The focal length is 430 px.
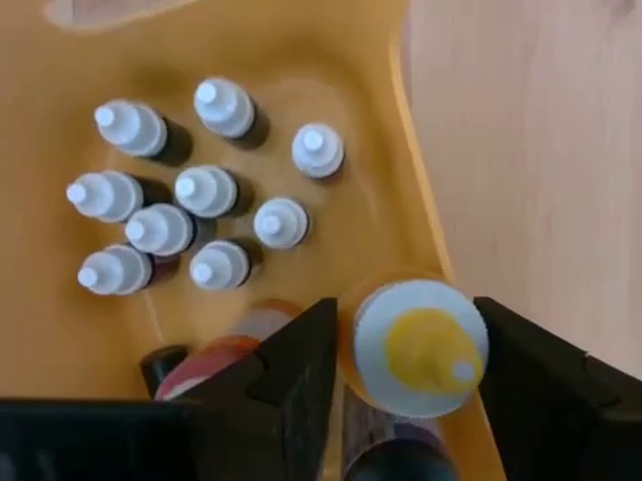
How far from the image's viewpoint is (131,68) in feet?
0.51

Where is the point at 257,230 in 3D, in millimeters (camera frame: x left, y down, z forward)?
(22, -3, 156)

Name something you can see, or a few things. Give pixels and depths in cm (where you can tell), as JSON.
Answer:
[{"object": "yellow-capped bottle", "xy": [421, 350], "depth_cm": 7.8}, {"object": "red bottle", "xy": [217, 360]}]

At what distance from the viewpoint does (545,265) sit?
0.18m

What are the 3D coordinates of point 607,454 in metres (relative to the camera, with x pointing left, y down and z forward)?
(-0.035, 0.026, 0.049)

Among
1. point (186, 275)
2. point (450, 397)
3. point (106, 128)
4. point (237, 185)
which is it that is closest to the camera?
point (450, 397)

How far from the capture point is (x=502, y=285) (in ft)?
0.61

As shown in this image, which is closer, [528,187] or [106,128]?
[106,128]

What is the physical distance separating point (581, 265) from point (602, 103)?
72 mm

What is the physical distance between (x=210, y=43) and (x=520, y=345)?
5.42 inches

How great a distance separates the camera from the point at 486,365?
0.266 feet

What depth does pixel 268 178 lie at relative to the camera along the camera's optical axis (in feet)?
0.61

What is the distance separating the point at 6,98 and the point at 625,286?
244mm

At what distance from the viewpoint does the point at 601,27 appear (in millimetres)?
179

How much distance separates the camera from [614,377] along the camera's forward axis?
0.06m

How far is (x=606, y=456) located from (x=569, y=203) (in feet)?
0.52

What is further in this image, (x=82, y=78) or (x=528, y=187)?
(x=528, y=187)

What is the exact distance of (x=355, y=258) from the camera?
18.7 cm
